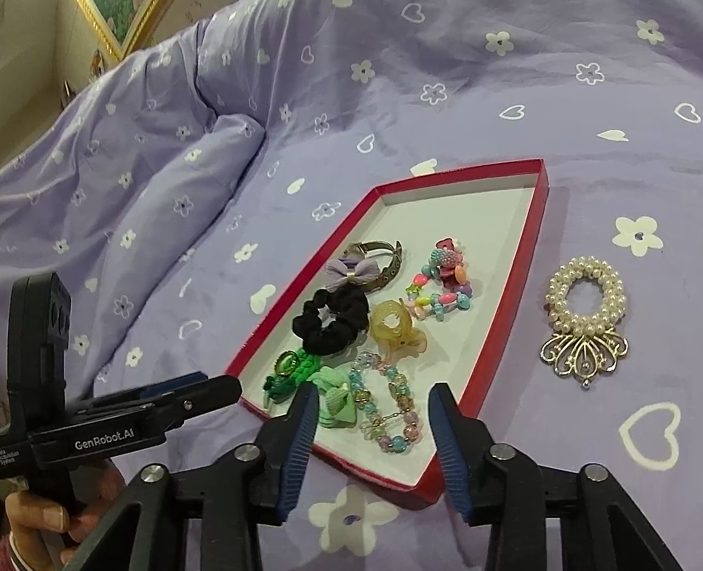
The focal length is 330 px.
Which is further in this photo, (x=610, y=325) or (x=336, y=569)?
(x=610, y=325)

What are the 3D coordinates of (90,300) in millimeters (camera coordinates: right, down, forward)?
(-572, 22, 552)

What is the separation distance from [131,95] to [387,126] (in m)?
0.79

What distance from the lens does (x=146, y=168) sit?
28.29 inches

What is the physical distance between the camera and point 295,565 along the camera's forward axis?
0.391 ft

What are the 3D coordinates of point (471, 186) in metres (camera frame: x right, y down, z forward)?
(0.123, -0.105, 0.316)

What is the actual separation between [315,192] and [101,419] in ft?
1.48

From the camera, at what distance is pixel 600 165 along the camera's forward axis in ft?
0.75

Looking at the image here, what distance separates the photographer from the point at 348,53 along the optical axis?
1.588 feet

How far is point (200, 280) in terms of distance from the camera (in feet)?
1.68

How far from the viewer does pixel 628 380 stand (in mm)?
121

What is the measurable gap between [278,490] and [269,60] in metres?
0.76

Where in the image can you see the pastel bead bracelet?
[387,406]

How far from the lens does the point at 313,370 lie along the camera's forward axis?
24.6 centimetres

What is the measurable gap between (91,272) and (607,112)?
97.2 cm

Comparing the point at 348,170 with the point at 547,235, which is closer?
the point at 547,235

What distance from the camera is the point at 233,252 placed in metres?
0.52

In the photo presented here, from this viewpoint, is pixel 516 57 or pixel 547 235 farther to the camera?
pixel 516 57
